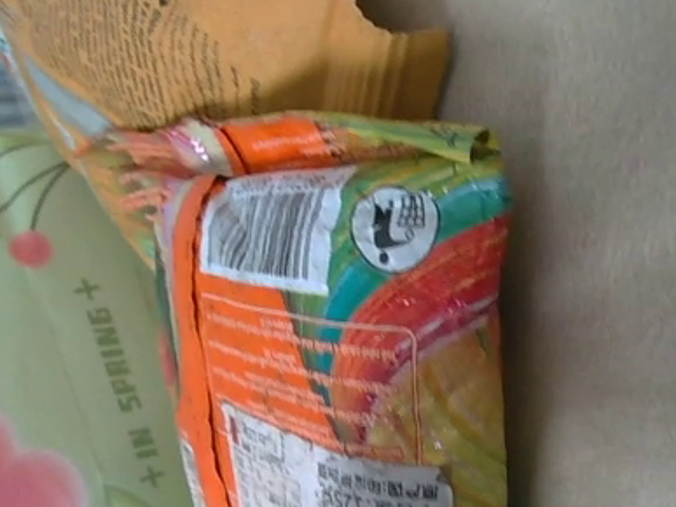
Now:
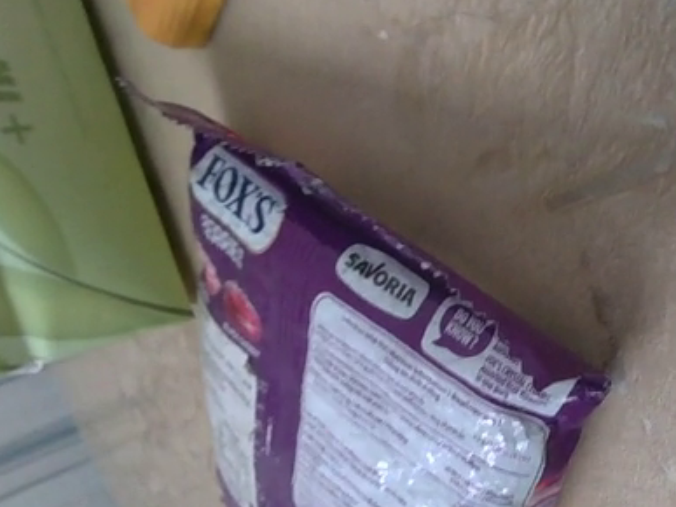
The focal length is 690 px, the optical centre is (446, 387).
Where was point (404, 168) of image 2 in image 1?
out of view
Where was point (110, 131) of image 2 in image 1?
hidden
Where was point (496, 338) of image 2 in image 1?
moved
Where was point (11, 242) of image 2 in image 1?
out of view
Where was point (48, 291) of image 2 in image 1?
out of view
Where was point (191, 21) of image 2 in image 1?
hidden
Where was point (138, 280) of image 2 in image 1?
out of view
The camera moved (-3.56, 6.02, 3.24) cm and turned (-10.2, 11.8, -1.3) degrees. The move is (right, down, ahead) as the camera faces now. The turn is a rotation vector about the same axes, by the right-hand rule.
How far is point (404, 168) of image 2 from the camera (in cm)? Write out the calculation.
In image 1: out of view, so can't triangulate
Depth ≈ 13.8 cm
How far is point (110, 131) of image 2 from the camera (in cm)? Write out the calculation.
In image 1: hidden, so can't triangulate
Depth ≈ 21.4 cm
